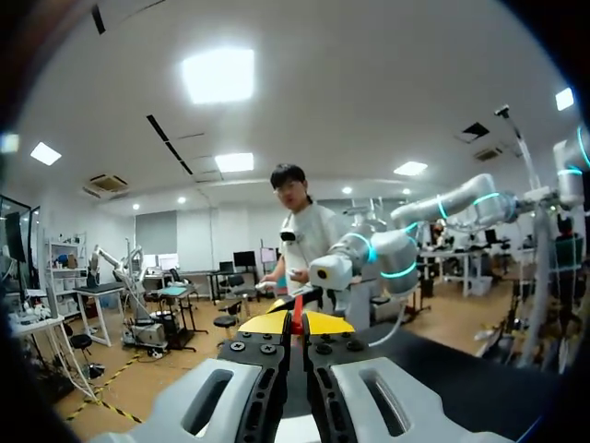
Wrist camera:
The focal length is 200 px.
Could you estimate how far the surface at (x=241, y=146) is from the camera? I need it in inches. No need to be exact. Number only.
100
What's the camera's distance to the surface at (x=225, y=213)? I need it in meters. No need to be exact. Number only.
4.92
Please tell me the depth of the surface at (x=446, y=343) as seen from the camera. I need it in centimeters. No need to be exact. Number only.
128
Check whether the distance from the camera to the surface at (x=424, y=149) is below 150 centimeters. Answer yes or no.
no
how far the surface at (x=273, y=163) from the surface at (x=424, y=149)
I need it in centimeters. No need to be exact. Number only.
287
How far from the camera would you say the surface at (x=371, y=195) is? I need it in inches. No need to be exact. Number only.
206
